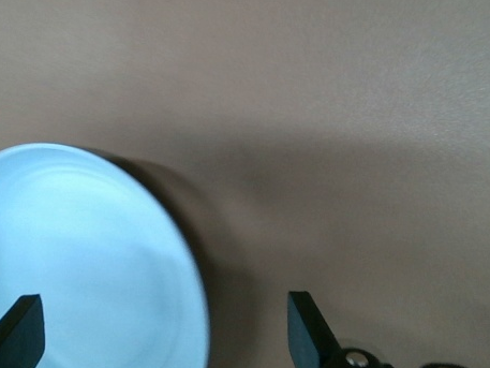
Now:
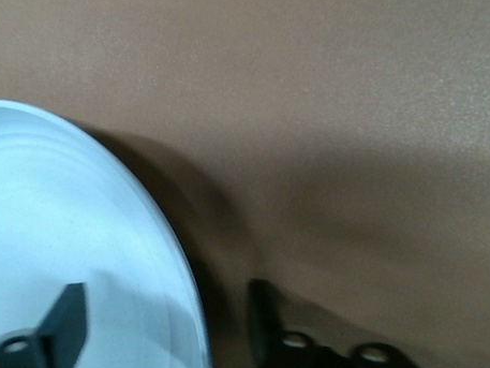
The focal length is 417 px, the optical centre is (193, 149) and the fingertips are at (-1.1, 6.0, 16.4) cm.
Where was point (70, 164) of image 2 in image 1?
[101, 184]
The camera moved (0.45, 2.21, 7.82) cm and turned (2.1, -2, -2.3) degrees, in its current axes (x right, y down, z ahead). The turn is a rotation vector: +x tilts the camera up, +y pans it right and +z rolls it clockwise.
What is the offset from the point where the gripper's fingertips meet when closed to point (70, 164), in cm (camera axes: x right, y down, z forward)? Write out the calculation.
In image 1: (101, 184)
Lens distortion: small
With the camera's turn undone = (101, 184) rotated by (-2.1, 2, 2.3) degrees = (114, 196)
Parallax in x = 114 - 70 = 44 px
Pixels from centre = 114 - 193 = -79 px
Depth = (focal length × move right - pixels from centre × move ahead) / parallax = (417 × 0.45 - (-79) × 7.82) / 44 = (187.65 - (-617.78)) / 44 = 805.43 / 44 = 18.3 cm
Right of the camera = (x - centre x) × depth / focal length = (70 - 193) × 18.3 / 417 = -5.4 cm
Down from the camera = (y - centre y) × depth / focal length = (164 - 149) × 18.3 / 417 = 0.7 cm
From the fingertips = (right, down, depth) - fingertips = (-5.4, 0.7, 18.3) - (-1.1, 6.0, 16.4) = (-4.3, -5.3, 1.9) cm
Would the fingertips close on that exact spot? no
